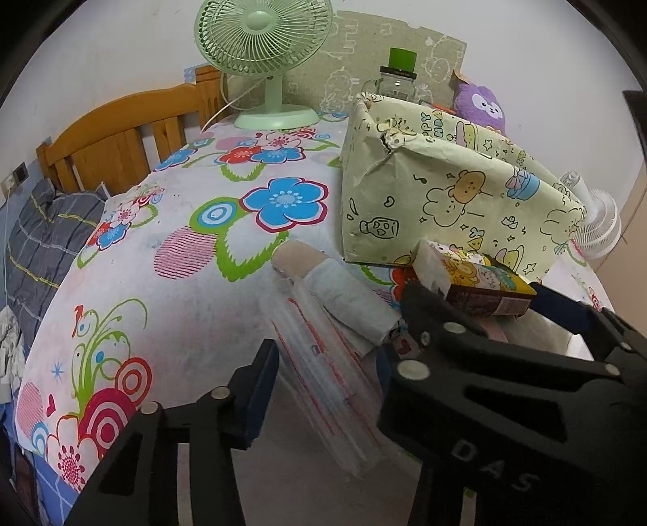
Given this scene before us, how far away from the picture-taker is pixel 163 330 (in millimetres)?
133

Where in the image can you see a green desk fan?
(263,44)

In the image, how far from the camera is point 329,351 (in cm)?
12.8

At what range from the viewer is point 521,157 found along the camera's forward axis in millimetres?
184

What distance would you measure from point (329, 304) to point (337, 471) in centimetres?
9.2

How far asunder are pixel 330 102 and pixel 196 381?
2.048ft

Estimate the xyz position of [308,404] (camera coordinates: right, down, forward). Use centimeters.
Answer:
(-0.9, 6.2, 11.6)

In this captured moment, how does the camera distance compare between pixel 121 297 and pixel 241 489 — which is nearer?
pixel 241 489

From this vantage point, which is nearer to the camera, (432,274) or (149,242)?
(432,274)

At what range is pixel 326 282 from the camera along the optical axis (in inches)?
5.89

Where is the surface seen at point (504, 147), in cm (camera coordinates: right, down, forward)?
(21.4, -16.2, 20.8)

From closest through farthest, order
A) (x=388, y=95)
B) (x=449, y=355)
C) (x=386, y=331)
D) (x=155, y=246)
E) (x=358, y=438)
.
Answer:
(x=449, y=355) → (x=358, y=438) → (x=386, y=331) → (x=155, y=246) → (x=388, y=95)

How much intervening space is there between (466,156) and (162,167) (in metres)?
0.374

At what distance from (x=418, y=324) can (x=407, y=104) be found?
0.234 metres

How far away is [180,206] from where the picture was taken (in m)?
0.215

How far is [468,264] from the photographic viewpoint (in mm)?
126

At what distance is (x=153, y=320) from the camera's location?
0.136 metres

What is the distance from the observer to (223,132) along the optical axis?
37.5cm

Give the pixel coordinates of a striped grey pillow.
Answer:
(45, 230)

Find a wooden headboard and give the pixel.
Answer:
(121, 137)
